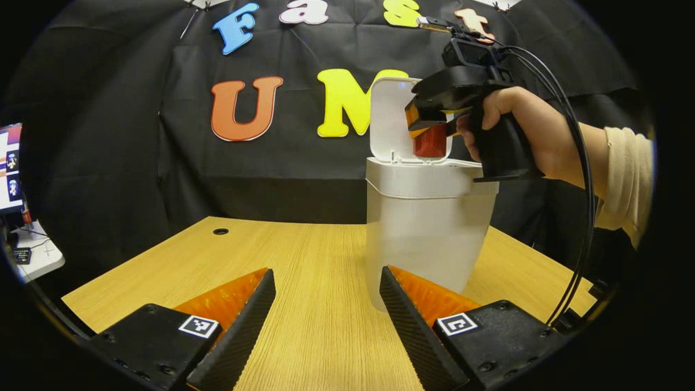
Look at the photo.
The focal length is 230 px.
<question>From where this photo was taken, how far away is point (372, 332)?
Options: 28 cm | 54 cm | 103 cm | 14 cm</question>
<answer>28 cm</answer>
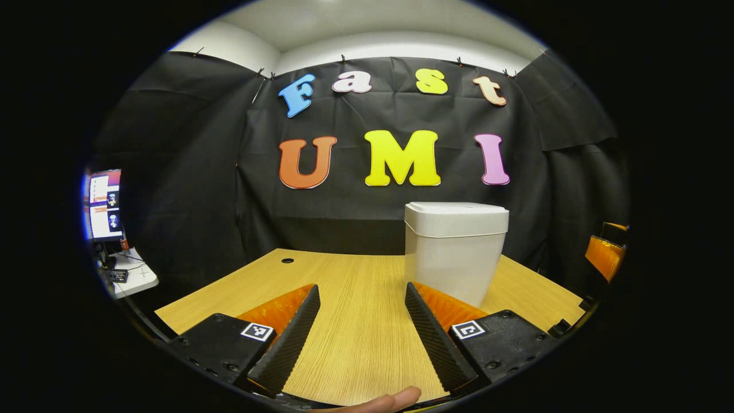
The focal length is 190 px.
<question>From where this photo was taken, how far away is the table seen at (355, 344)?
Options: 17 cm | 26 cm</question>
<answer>26 cm</answer>
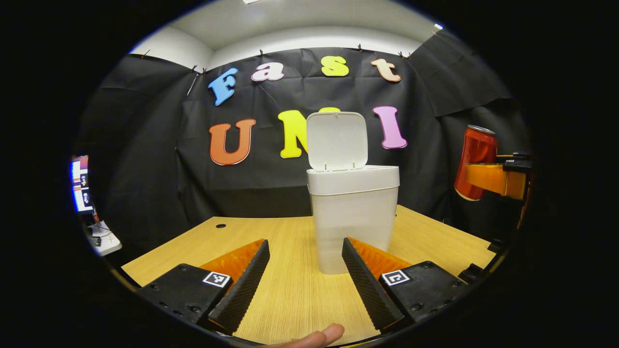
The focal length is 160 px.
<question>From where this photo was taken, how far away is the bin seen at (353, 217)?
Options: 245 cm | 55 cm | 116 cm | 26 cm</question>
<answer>26 cm</answer>
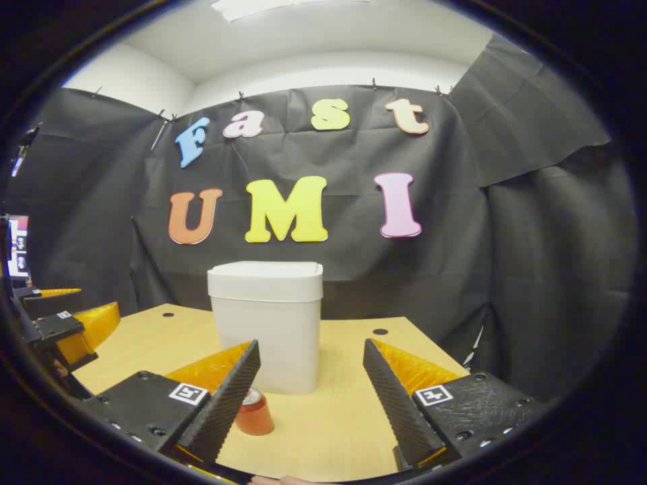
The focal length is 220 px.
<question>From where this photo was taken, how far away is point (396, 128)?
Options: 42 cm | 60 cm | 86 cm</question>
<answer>86 cm</answer>
